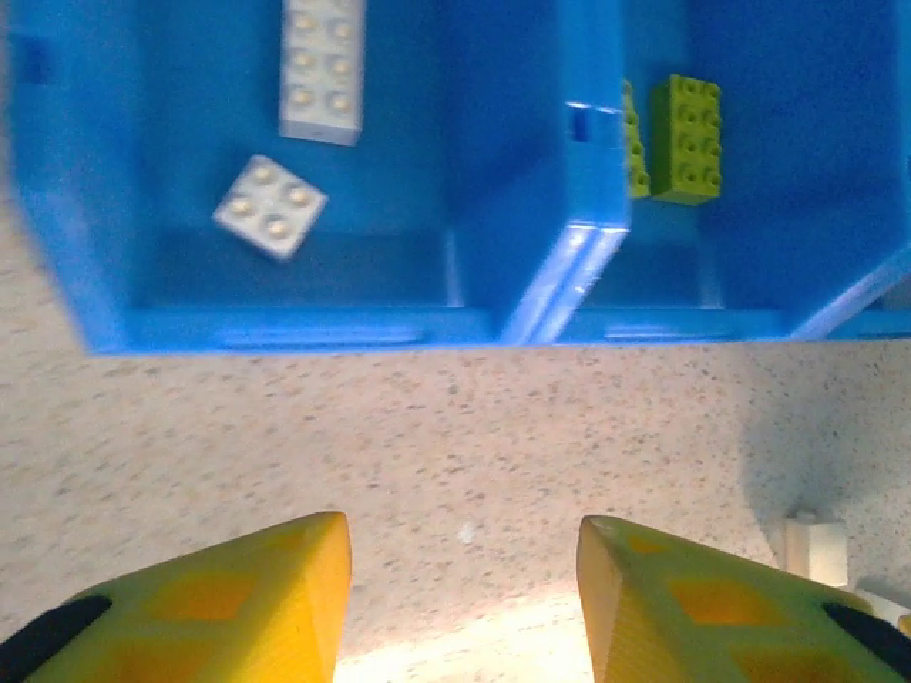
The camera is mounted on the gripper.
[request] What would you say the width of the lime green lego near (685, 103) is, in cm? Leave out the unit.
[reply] 3.5
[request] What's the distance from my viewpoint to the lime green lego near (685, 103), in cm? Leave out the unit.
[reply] 29.3
